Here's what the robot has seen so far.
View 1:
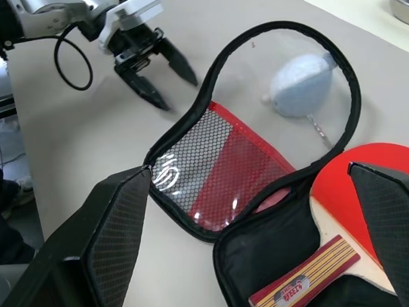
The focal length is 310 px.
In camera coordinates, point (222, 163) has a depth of 330 mm.
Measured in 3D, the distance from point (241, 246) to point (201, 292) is 53 mm.
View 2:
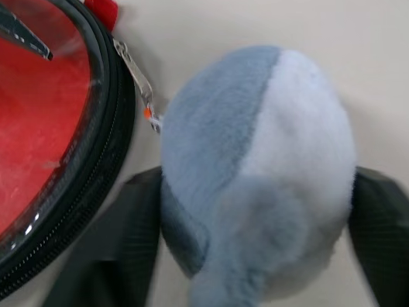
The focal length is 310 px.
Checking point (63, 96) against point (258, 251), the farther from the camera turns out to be point (63, 96).
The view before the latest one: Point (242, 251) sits 267 mm from the camera.
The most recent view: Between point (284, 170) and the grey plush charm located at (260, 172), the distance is 6 mm.
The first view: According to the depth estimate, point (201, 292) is 270 mm from the camera.
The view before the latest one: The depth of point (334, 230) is 258 mm.
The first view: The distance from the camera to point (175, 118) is 412 mm.
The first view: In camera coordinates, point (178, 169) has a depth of 330 mm.
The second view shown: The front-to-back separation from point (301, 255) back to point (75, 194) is 64 mm.
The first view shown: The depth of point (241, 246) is 269 mm.
